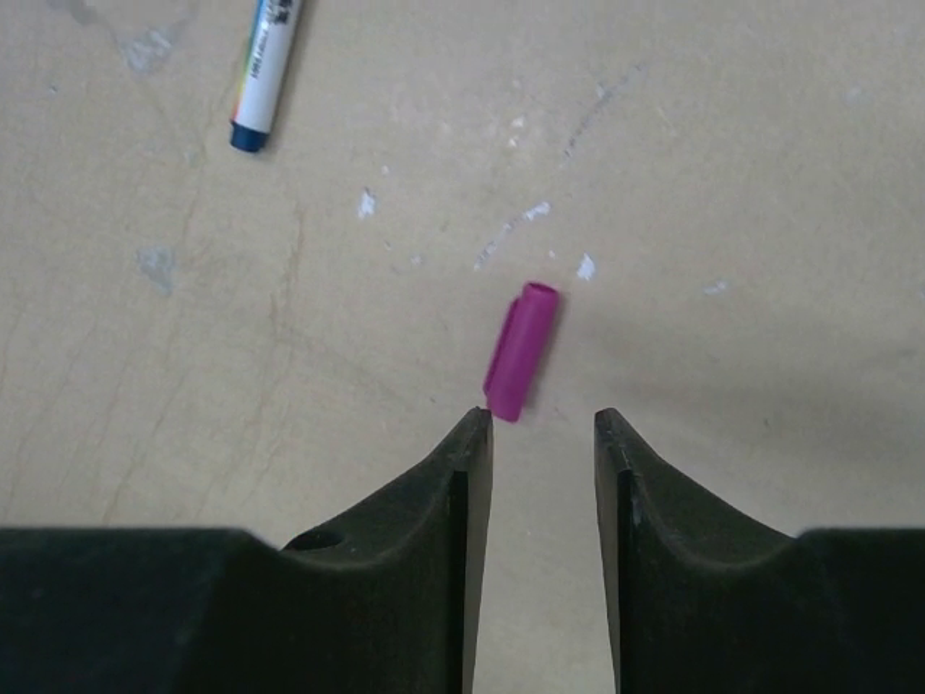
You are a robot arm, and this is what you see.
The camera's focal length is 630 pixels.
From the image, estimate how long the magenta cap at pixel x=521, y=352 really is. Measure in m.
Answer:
0.043 m
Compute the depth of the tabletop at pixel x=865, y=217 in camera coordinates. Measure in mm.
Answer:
163 mm
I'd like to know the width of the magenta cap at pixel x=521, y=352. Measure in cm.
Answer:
1.5 cm
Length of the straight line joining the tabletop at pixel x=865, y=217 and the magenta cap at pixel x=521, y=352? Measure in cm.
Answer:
10.0 cm
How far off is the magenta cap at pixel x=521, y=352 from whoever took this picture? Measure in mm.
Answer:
185 mm
